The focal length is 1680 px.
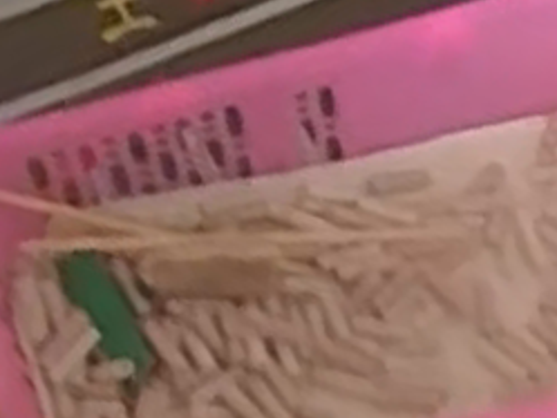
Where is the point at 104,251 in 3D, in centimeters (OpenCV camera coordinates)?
(-7.2, 1.8, 70.5)

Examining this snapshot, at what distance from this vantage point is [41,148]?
70.0 centimetres

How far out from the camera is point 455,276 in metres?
0.729

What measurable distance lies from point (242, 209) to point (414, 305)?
85mm

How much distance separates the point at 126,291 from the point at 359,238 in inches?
4.07

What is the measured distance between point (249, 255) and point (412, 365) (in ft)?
0.274

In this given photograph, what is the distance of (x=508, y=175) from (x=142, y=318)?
0.583 ft

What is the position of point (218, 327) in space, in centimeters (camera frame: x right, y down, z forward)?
(-2.5, 4.9, 70.6)

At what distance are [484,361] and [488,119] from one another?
0.351 ft

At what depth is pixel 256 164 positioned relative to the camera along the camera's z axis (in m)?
0.730

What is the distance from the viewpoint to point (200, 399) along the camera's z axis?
0.695 metres

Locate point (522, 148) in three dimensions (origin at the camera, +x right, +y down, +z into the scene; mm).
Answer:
(110, -28, 757)

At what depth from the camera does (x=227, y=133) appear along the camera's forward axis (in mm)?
716

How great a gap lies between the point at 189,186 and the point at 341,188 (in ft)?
0.217

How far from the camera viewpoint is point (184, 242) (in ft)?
2.336

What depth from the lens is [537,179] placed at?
0.753m

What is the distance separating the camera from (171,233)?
713mm

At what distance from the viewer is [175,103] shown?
0.698 meters
